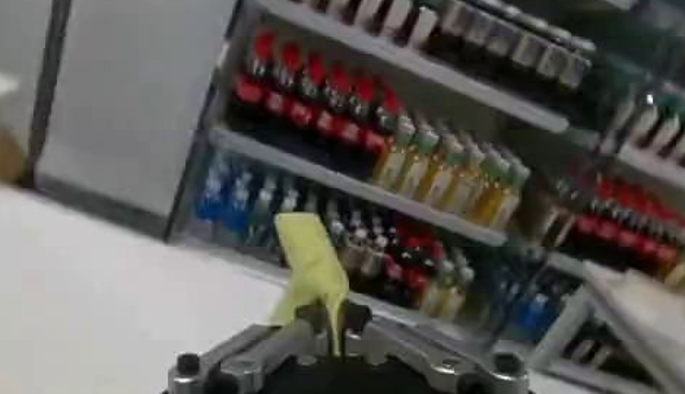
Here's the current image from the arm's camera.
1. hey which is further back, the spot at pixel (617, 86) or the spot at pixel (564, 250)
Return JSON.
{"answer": "spot at pixel (564, 250)"}
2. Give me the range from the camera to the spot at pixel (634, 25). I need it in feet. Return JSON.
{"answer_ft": 4.1}
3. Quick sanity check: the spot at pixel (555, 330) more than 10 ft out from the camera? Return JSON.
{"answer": false}
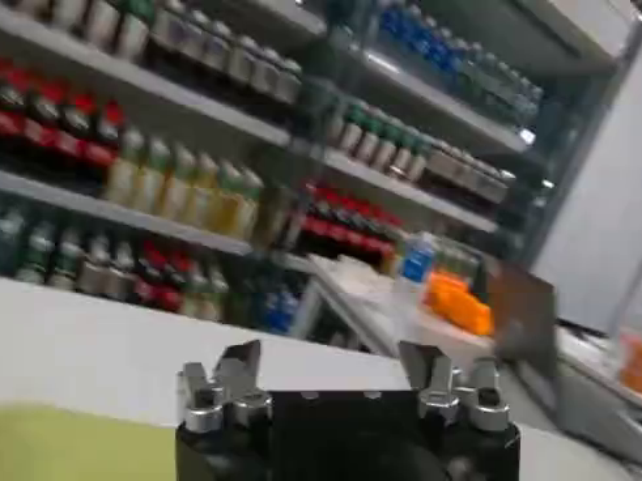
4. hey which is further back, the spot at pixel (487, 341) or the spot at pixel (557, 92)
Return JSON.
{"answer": "spot at pixel (557, 92)"}
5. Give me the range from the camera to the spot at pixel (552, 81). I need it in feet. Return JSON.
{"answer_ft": 6.0}
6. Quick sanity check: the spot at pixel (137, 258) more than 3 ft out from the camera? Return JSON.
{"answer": true}
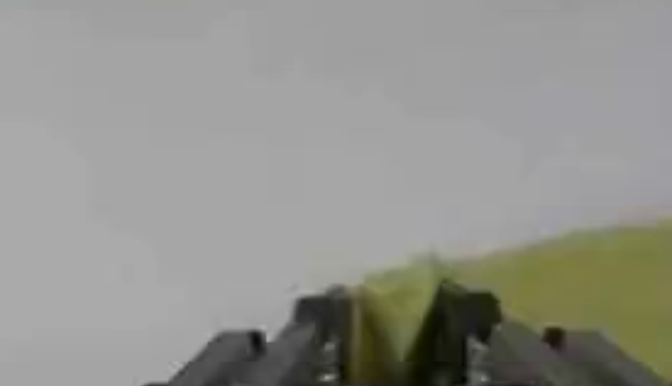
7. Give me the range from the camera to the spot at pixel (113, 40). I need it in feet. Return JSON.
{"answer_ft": 1.3}
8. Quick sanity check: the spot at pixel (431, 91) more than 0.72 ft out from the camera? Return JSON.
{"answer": true}
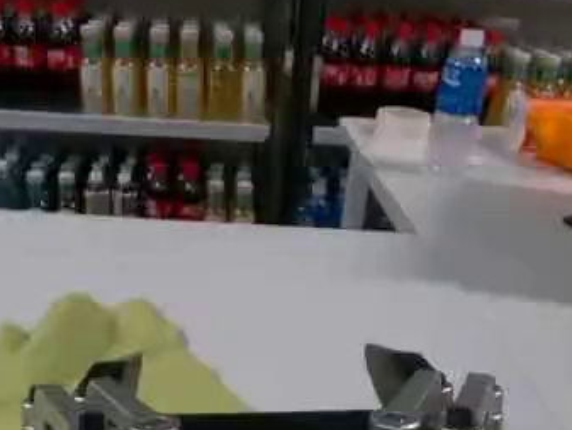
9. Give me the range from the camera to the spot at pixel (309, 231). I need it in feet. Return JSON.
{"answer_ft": 2.0}
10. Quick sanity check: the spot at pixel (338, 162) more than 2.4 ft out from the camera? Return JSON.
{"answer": true}
